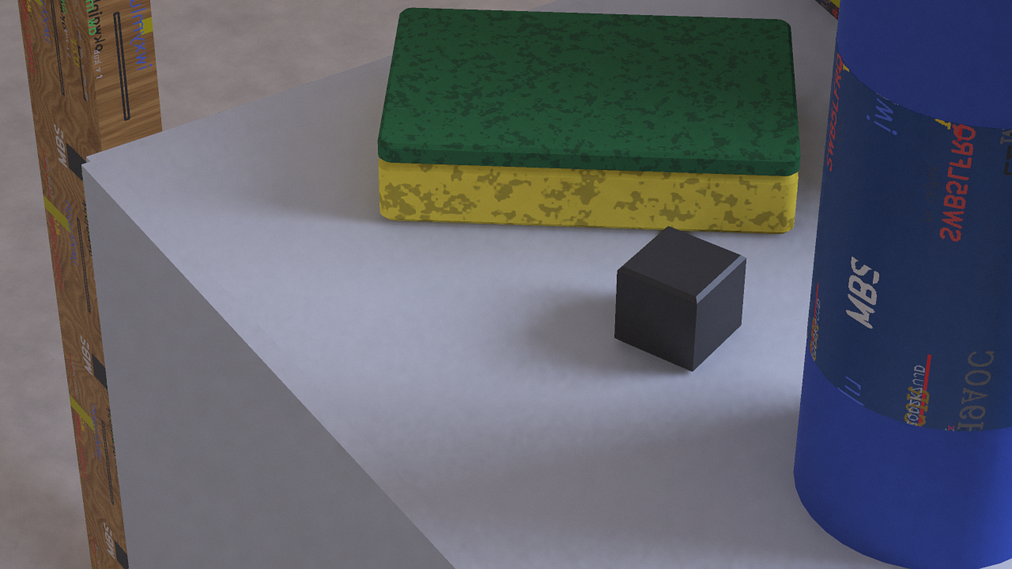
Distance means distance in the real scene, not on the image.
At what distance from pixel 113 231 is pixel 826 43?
0.213 metres

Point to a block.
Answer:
(679, 298)

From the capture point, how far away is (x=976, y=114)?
1.532 ft

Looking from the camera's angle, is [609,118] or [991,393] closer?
[991,393]

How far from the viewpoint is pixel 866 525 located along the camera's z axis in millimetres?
536

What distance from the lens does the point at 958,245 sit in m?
0.485

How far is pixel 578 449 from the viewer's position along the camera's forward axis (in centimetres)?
56.9

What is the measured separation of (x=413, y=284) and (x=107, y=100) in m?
1.291

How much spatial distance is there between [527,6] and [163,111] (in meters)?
0.506

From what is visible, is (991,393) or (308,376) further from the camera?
(308,376)

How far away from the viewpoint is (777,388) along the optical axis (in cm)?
58.7

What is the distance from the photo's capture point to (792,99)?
64.4cm

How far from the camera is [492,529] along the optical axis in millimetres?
547

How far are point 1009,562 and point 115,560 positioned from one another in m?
1.759

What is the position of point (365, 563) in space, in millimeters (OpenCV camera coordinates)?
(-33, 66, 581)

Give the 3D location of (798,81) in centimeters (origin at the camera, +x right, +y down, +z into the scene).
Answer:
(8.3, -5.7, 69.7)

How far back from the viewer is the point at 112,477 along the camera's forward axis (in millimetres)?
2151

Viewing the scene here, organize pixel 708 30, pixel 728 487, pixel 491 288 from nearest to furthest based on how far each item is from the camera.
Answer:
pixel 728 487 < pixel 491 288 < pixel 708 30
